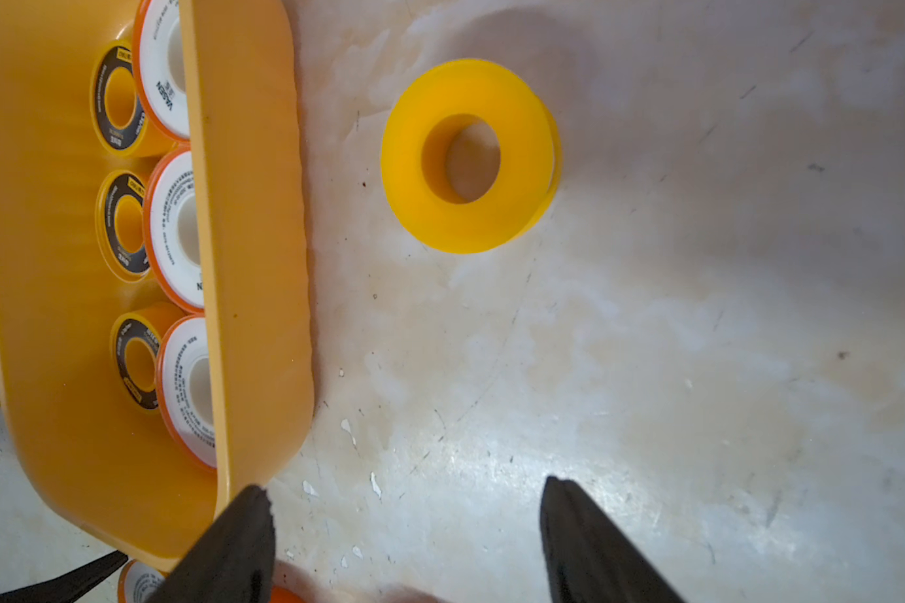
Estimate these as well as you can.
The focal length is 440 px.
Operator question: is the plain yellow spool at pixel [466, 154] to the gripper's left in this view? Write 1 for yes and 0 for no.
0
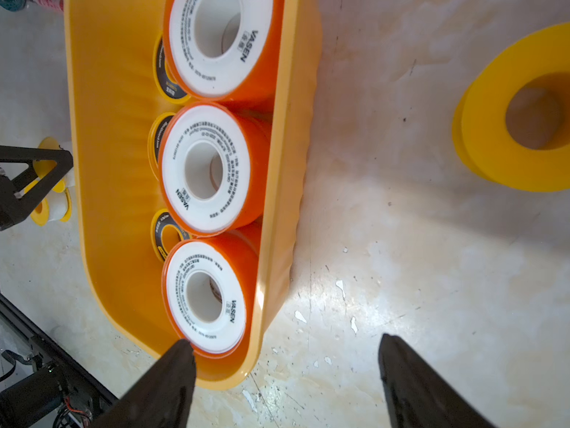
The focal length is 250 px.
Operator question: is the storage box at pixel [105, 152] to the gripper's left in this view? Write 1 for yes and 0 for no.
1
